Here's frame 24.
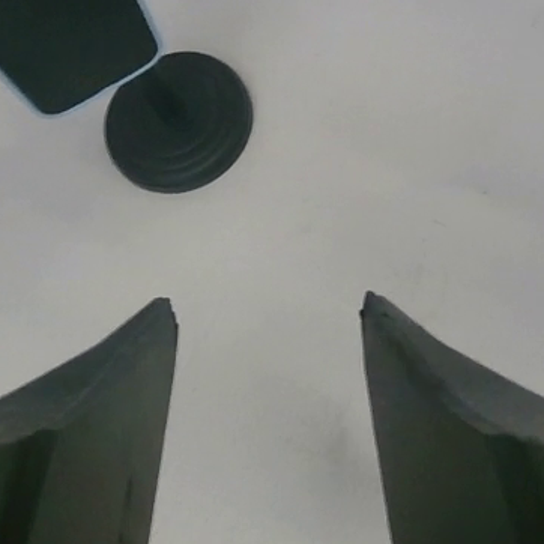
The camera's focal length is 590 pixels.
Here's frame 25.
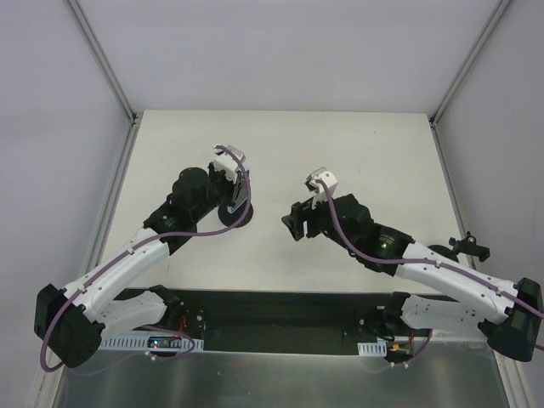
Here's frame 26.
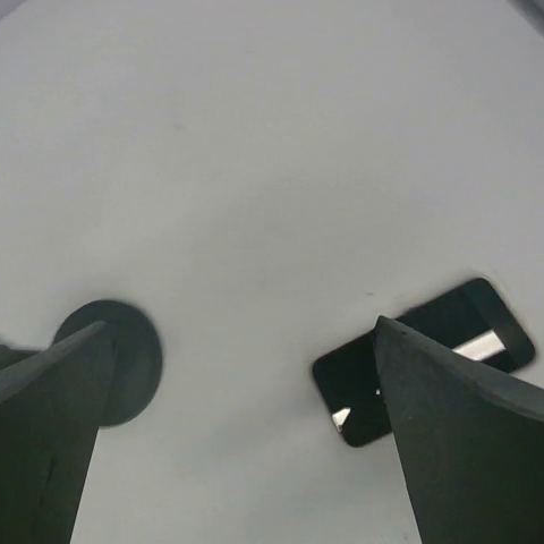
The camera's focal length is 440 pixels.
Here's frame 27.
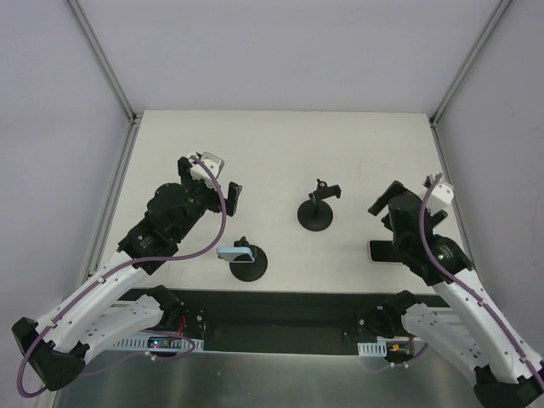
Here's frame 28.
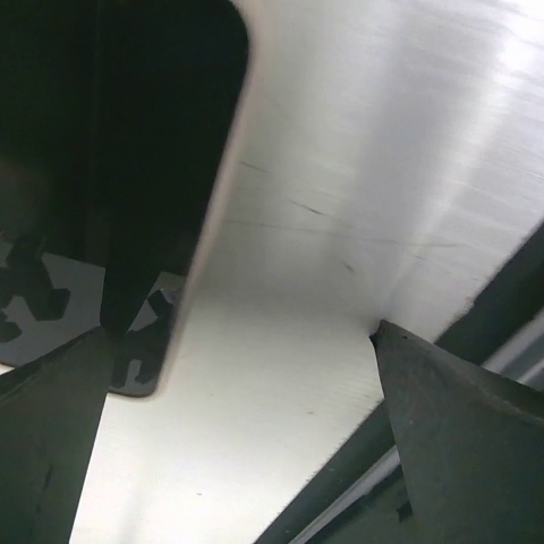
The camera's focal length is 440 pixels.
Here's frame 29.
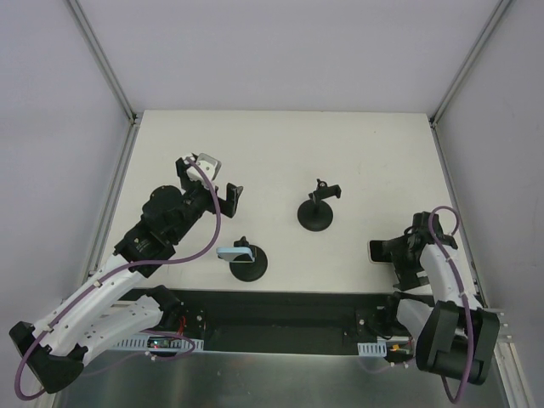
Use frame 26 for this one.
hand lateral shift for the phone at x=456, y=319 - right by 15.3 cm
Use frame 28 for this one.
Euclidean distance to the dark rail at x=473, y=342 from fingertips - 7.7 cm
